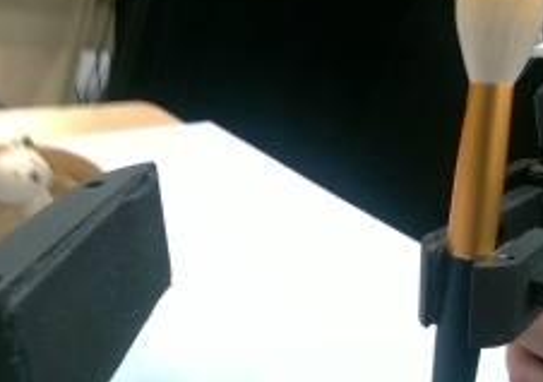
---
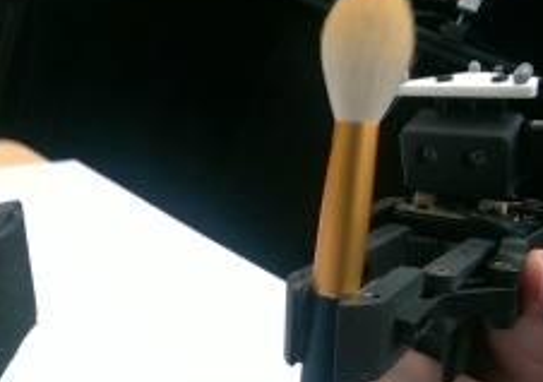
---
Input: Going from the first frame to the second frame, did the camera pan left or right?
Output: right
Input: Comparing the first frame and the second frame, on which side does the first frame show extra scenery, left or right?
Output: left
